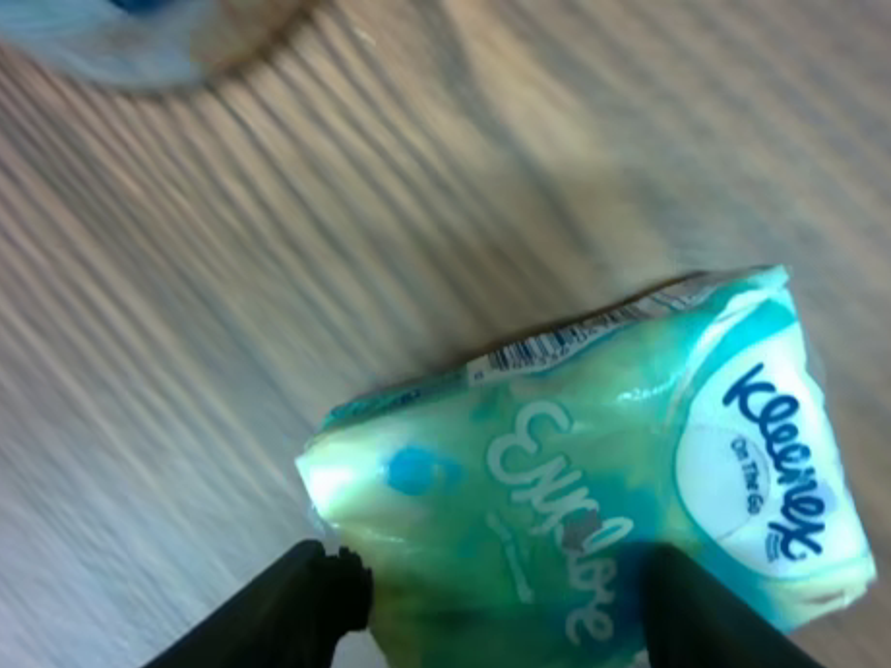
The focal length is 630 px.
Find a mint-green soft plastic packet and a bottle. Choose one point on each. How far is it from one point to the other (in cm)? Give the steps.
Mint-green soft plastic packet: at (630, 432), depth: about 9.0 cm
Bottle: at (132, 45), depth: about 9.0 cm
Difference in the image plane: about 9.1 cm
Depth difference = 9.0 - 9.0 = 0.0 cm
Distance = sqrt(difference in the image plane^2 + depth difference^2) = sqrt(9.1^2 + 0.0^2) = 9.1 cm
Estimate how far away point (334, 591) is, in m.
0.092
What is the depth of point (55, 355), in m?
0.116
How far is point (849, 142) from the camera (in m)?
0.107
